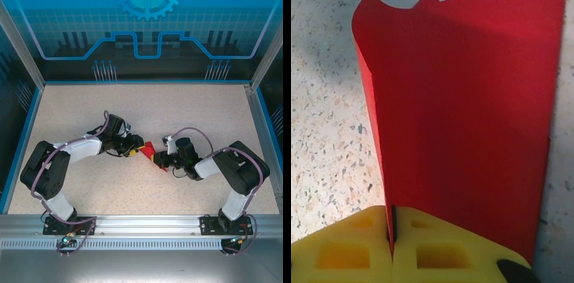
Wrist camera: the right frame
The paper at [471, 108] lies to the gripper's right.
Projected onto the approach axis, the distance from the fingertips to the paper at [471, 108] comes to 0.037 m.
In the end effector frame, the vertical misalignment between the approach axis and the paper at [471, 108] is 0.018 m up.
